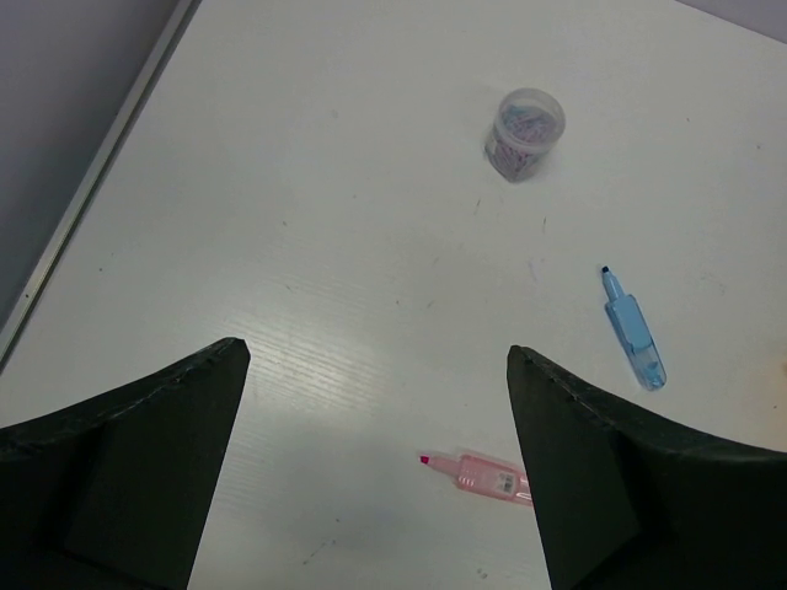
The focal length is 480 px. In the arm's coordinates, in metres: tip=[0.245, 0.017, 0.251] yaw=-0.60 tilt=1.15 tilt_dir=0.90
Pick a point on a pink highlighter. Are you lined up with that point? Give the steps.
Pink highlighter: at (480, 476)
Where the gripper would land if lowered vertically: (339, 400)
Offset right in the picture ≈ 0.110 m
Offset up in the picture ≈ -0.057 m
Picture right, in the arm's axes = (cos(yaw), sin(yaw)) = (cos(-0.60), sin(-0.60)) = (0.825, -0.565)
Picture up, in the arm's axes = (-sin(yaw), cos(yaw)) = (0.565, 0.825)
Move = offset right * picture right + offset up * picture up = 0.110 * (0.825, -0.565) + (-0.057) * (0.565, 0.825) = (0.059, -0.109) m
Target = tip + move = (0.245, 0.017) + (0.059, -0.109) = (0.304, -0.092) m
Distance to move = sqrt(0.059^2 + (-0.109)^2) = 0.124 m
Lined up (within 0.02 m)? 0.124 >= 0.02, so no
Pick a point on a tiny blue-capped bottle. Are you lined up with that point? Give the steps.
Tiny blue-capped bottle: at (624, 312)
Where the gripper would land if lowered vertically: (339, 400)
Offset right in the picture ≈ 0.243 m
Offset up in the picture ≈ 0.078 m
Picture right, in the arm's axes = (cos(yaw), sin(yaw)) = (cos(-0.60), sin(-0.60)) = (0.825, -0.565)
Picture up, in the arm's axes = (-sin(yaw), cos(yaw)) = (0.565, 0.825)
Move = offset right * picture right + offset up * picture up = 0.243 * (0.825, -0.565) + 0.078 * (0.565, 0.825) = (0.245, -0.073) m
Target = tip + move = (0.245, 0.017) + (0.245, -0.073) = (0.490, -0.056) m
Distance to move = sqrt(0.245^2 + (-0.073)^2) = 0.256 m
Lined up (within 0.02 m)? 0.256 >= 0.02, so no
